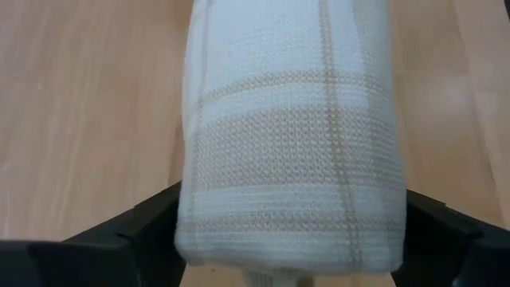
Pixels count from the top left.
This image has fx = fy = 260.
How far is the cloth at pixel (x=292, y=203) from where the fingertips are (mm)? 38
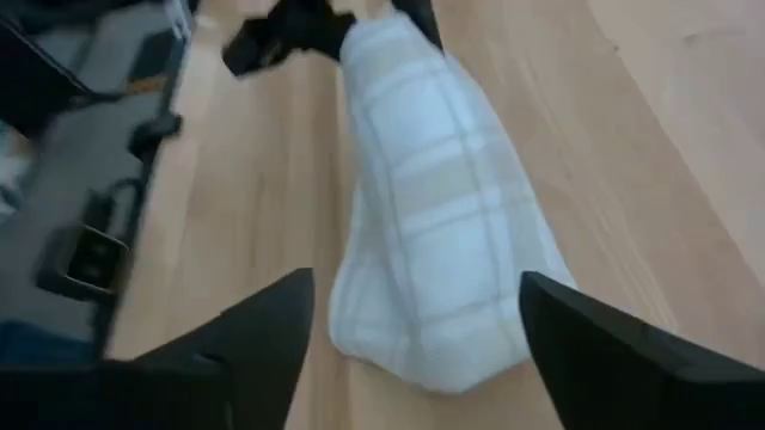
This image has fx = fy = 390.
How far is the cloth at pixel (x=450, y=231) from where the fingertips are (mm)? 67
